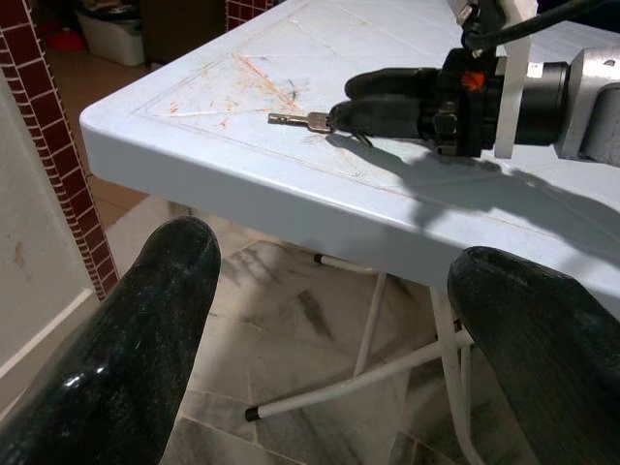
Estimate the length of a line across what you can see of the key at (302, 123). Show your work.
Actual size ~ 4.2 cm
Endpoints: (268, 123), (326, 123)
Size in pixels = 326 - 268 = 58 px
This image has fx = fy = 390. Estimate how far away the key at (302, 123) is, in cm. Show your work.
Depth = focal length * actual size / size in pixels = 390 * 4.2 / 58 = 28.2 cm
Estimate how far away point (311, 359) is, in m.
0.906
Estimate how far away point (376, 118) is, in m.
0.252
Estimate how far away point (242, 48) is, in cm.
37.9
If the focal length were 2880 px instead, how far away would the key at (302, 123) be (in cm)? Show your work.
Depth = focal length * actual size / size in pixels = 2880 * 4.2 / 58 = 208.6 cm
